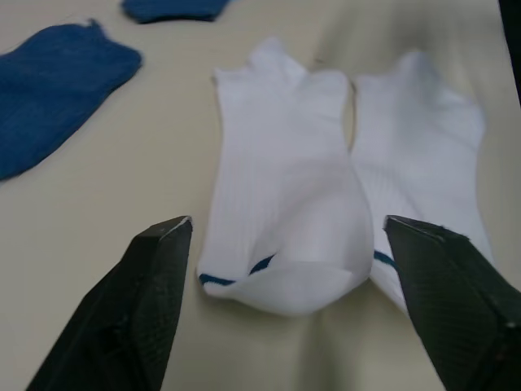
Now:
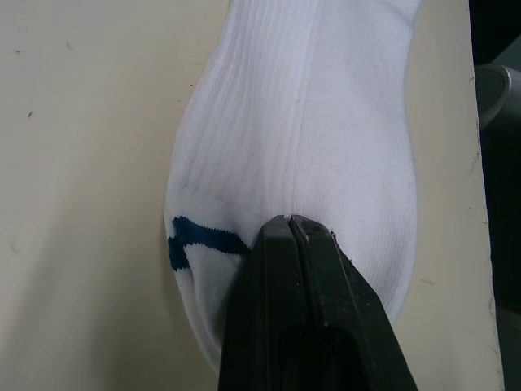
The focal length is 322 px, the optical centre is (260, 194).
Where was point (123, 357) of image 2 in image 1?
[320, 336]
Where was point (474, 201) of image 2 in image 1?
out of view
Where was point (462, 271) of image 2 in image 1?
out of view
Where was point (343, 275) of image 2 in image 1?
on the gripper
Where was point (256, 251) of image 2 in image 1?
on the gripper
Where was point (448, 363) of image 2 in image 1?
out of view
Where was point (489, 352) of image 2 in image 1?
out of view
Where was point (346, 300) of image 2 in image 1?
on the gripper
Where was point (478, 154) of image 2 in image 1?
out of view
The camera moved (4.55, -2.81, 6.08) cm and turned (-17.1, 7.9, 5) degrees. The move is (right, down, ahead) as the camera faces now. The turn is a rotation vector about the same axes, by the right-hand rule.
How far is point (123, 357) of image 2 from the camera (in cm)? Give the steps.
Same point in image 1: (320, 336)
Lens distortion: small
Without the rotation = (320, 336) rotated by (17.1, -7.9, -5) degrees = (279, 227)
Disparity in x = 279 - 123 = 156 px
Pixels from centre = 279 - 260 = 19 px
Depth = (focal length * move right - pixels from centre * move ahead) / disparity = (322 * 4.55 - 19 * 6.08) / 156 = (1465.1 - 115.52) / 156 = 1349.58 / 156 = 8.7 cm
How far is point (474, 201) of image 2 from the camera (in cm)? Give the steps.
Same point in image 1: out of view, so can't triangulate
Depth: about 11.7 cm
